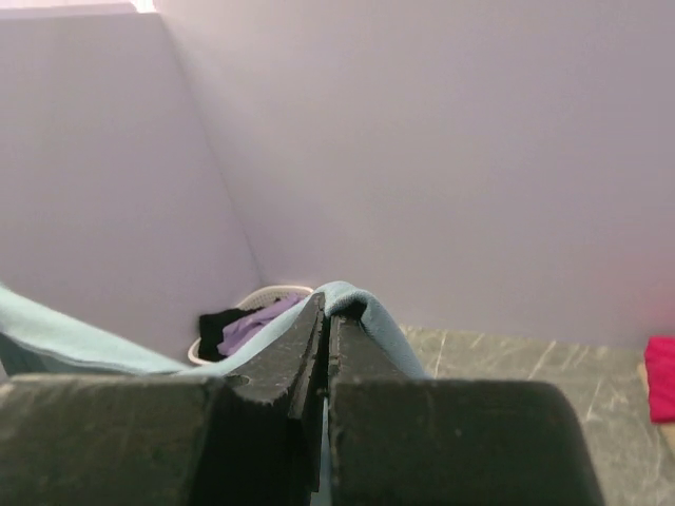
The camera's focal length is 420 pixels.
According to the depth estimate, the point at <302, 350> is 92 millimetres from the camera.
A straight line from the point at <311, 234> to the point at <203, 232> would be 297 millimetres long.
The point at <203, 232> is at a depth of 1127 millimetres.
